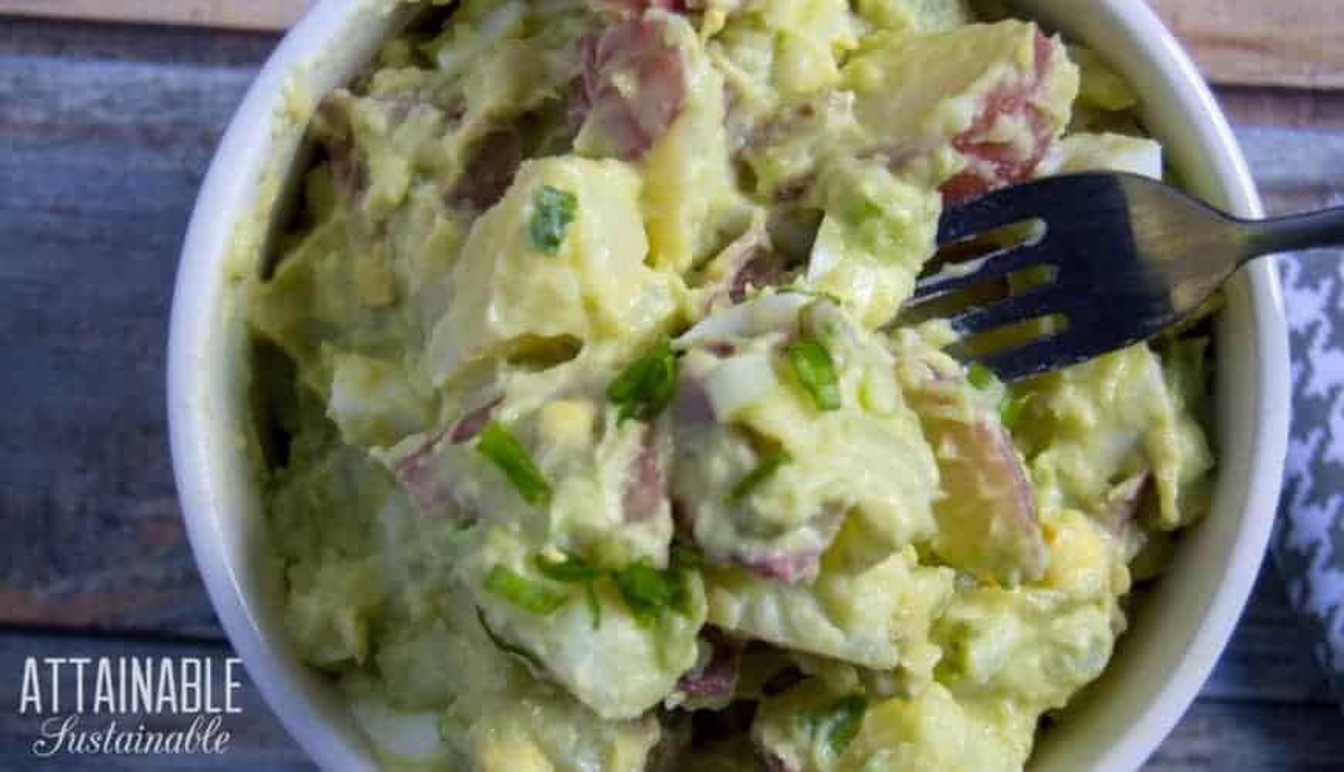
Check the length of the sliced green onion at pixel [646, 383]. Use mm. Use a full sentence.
The actual length of the sliced green onion at pixel [646, 383] is close to 13 mm.

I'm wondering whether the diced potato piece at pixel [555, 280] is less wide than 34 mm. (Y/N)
Y

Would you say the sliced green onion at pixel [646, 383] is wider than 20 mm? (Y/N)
N

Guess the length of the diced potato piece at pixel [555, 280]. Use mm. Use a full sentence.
In the real world, the longest dimension of the diced potato piece at pixel [555, 280] is about 36 mm.

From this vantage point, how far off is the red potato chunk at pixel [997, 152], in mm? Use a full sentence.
In this image, the depth of the red potato chunk at pixel [997, 152] is roughly 333 mm.

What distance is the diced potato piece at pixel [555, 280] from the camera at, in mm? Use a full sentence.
The picture puts the diced potato piece at pixel [555, 280] at a depth of 311 mm.

